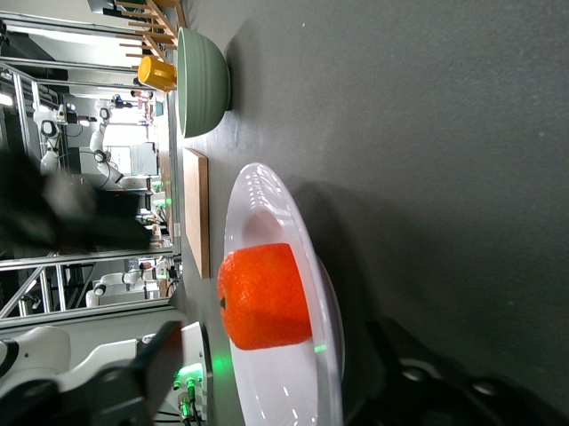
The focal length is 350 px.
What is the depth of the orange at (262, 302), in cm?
18.9
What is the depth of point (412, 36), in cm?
13.3
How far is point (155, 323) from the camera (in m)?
1.241
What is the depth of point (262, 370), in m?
0.271
